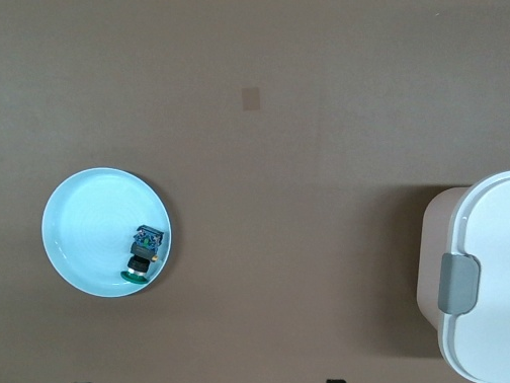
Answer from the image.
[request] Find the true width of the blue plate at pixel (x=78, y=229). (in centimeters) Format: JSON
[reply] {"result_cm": 18.4}
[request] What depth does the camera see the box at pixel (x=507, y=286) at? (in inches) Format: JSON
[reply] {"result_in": 16.0}
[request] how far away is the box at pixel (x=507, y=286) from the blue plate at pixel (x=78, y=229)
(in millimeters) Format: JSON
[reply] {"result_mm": 544}
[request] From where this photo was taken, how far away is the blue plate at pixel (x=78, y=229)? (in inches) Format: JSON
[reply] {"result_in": 22.5}
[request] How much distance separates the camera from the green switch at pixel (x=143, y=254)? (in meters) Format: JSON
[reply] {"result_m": 0.542}
